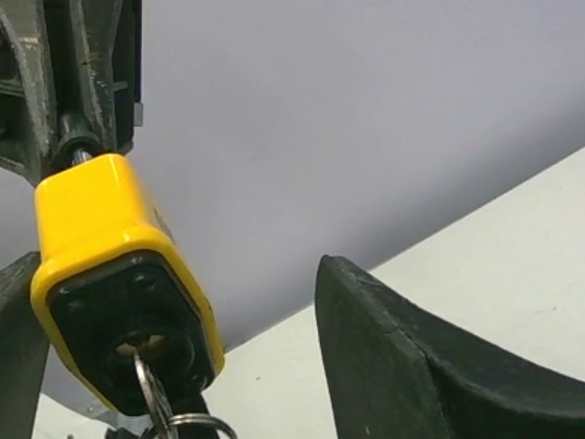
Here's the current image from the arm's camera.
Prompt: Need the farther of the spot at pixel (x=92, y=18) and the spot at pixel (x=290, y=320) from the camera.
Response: spot at pixel (x=290, y=320)

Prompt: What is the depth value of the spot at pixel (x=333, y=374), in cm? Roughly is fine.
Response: 14

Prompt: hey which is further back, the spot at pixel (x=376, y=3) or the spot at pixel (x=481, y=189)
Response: spot at pixel (x=481, y=189)

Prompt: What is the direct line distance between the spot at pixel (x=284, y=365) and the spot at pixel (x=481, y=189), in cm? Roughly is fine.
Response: 35

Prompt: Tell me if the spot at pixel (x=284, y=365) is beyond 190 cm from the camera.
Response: Nope

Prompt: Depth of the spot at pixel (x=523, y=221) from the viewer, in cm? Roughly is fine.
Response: 80

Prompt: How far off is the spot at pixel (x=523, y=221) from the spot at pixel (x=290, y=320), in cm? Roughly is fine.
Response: 30

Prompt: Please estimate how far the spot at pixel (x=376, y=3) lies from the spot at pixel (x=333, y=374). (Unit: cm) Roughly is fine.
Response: 67

